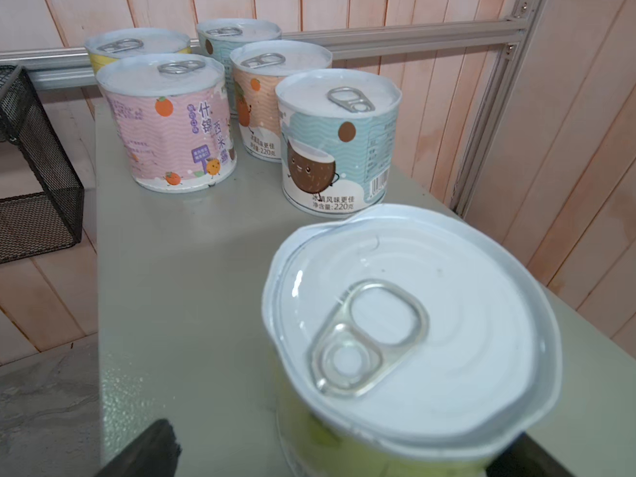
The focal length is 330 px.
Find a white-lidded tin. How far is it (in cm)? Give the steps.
Location: (265, 62)
Edge pixels: (241, 133), (290, 40)
Size in the image = sqrt((290 - 241)^2 + (133 - 40)^2) = 105 px
Real size ≈ 8.0 cm
Distance = focal length * real size / size in the image = 330 * 8.0 / 105 = 25.1 cm
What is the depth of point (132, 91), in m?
0.182
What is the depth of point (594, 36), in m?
0.530
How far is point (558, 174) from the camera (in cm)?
63.5
